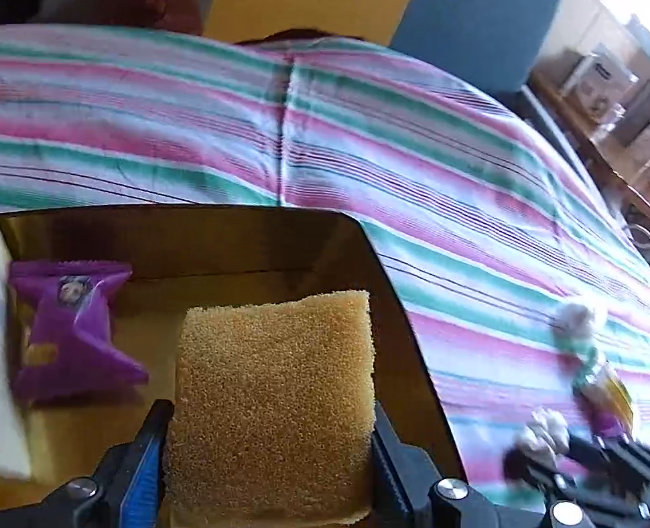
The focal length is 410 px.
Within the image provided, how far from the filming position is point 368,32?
30.53 inches

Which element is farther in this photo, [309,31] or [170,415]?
[309,31]

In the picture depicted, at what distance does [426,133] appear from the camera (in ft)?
1.30

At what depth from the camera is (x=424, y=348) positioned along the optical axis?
25.2 cm

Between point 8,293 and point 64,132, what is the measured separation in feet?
0.51

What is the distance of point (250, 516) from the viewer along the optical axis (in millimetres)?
87

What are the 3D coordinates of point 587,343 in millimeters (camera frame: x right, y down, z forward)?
(279, 74, 364)

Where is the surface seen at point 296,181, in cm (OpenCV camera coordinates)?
(-2.0, -6.0, 29.6)

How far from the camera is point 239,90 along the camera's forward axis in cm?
33.1

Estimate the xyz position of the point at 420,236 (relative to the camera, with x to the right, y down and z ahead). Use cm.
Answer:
(7.5, -2.2, 31.6)

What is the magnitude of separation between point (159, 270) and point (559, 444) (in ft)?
0.90

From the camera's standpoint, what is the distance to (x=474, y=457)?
22.1 cm

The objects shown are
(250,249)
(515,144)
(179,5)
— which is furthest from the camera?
(179,5)

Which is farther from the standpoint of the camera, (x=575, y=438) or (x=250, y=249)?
(x=575, y=438)

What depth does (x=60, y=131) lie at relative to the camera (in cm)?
23.3

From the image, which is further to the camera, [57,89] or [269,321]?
[57,89]

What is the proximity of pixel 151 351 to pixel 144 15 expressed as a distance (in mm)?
652

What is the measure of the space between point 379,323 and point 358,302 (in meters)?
0.07

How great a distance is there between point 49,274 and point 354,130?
291 millimetres

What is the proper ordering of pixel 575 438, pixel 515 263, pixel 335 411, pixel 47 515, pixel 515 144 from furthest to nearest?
pixel 515 144 → pixel 515 263 → pixel 575 438 → pixel 335 411 → pixel 47 515

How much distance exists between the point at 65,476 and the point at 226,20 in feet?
2.75

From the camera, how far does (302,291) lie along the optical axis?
0.23 metres

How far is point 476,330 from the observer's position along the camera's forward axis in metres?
0.29
